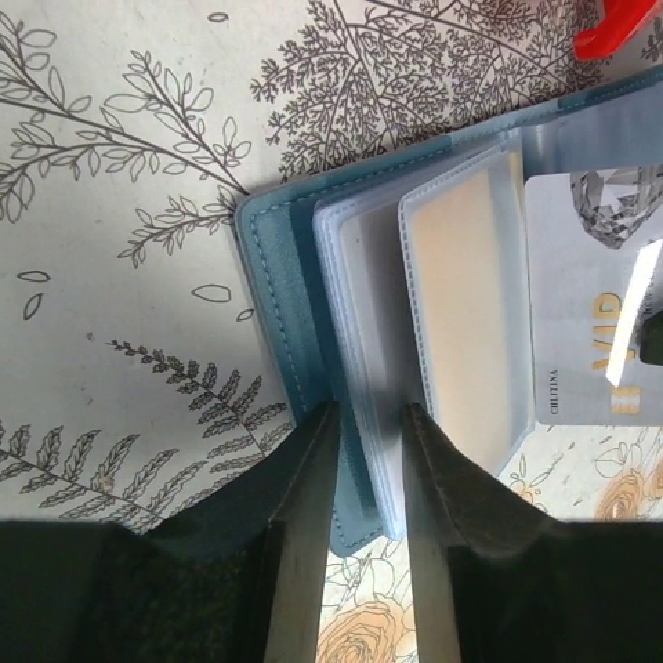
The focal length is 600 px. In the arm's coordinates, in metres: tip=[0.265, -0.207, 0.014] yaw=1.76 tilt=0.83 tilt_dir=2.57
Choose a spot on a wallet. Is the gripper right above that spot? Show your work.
Wallet: at (601, 127)
Spot straight below the gripper: (370, 412)
Gap right in the image ≈ 0.083 m
Gap up in the image ≈ 0.070 m
Image right, in the arm's axes = (cos(yaw), sin(yaw)) = (cos(1.76), sin(1.76)) = (-0.188, 0.982)
Image up, in the arm's axes = (-sin(yaw), cos(yaw)) = (-0.982, -0.188)
Move = gap right × image right + gap up × image up = 0.083 × (-0.188, 0.982) + 0.070 × (-0.982, -0.188) = (-0.084, 0.068) m
Goal = tip + move = (0.265, -0.207) + (-0.084, 0.068) = (0.181, -0.139) m
Distance to move = √((-0.084)² + 0.068²) = 0.108 m
Lined up (within 0.02 m)? 0.108 ≥ 0.02, so no
